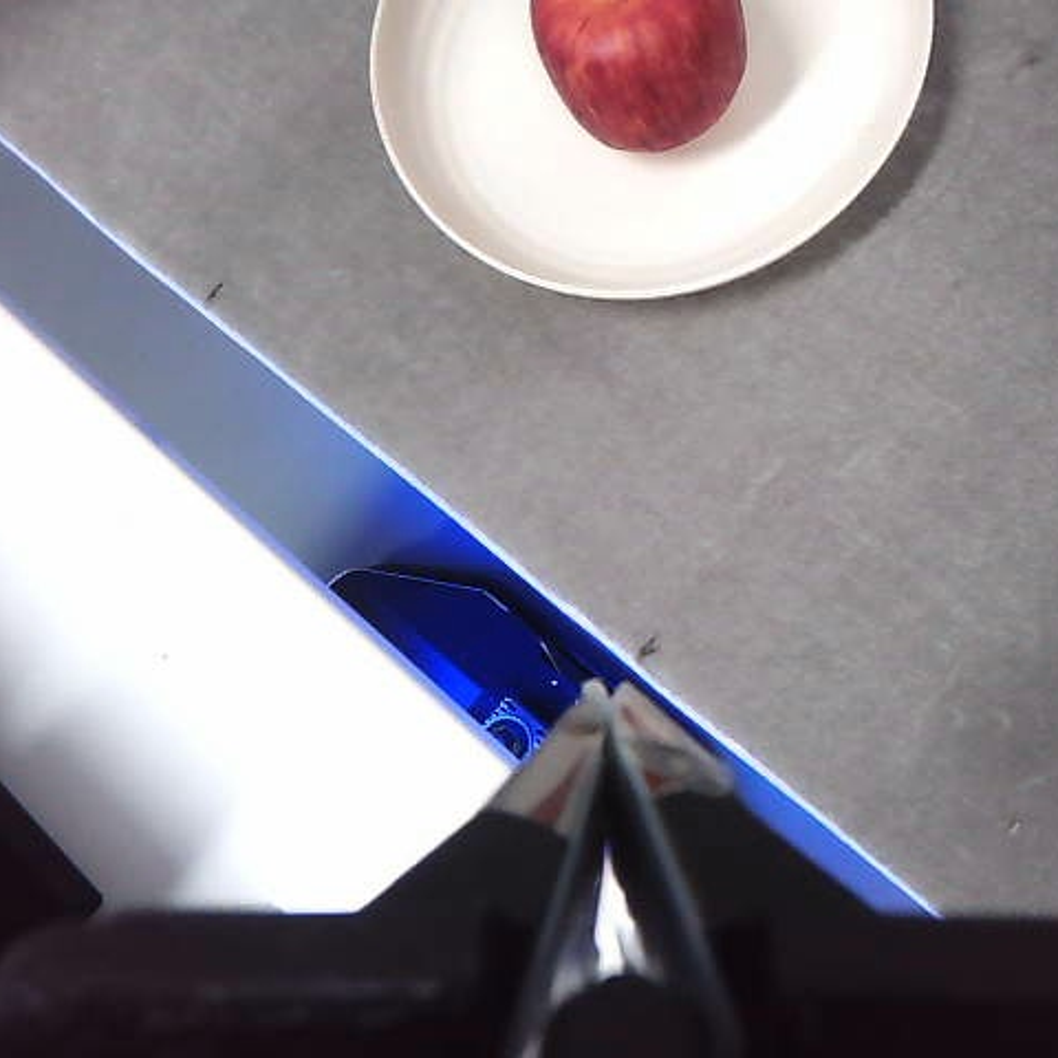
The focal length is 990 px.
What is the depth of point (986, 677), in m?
0.319
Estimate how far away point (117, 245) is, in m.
0.396
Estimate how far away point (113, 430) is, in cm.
38.8
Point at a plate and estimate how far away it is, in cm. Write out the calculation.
Pixel: (560, 210)
Edges: (389, 149), (889, 149)
Apparent size = 889 − 389 = 500 px
True size ≈ 17.8 cm
Distance from the camera = focal length × true size ÷ apparent size = 990 × 17.8 ÷ 500 = 35.2 cm
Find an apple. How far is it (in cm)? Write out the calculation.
Pixel: (649, 71)
Edges: (552, 76), (741, 76)
Apparent size = 741 − 552 = 189 px
True size ≈ 6.5 cm
Distance from the camera = focal length × true size ÷ apparent size = 990 × 6.5 ÷ 189 = 34.0 cm
